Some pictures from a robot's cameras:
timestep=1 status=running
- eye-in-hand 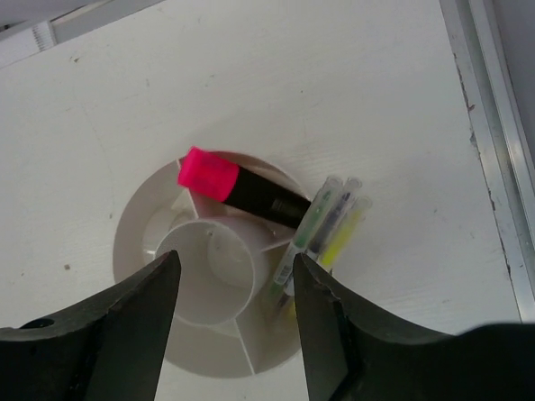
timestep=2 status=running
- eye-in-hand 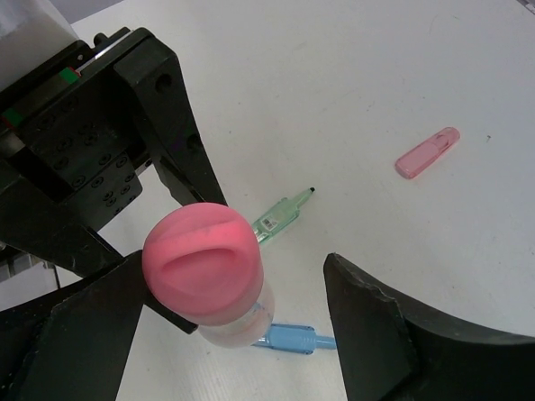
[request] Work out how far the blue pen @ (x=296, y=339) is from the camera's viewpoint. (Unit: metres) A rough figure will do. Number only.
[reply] 0.35
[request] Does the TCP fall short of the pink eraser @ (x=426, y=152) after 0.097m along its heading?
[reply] yep
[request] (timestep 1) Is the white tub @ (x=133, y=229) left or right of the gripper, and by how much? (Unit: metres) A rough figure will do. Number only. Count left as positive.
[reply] 0.08
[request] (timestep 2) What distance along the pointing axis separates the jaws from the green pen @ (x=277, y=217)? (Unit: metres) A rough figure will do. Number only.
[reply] 0.17
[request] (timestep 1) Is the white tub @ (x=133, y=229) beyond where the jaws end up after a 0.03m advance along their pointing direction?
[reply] yep
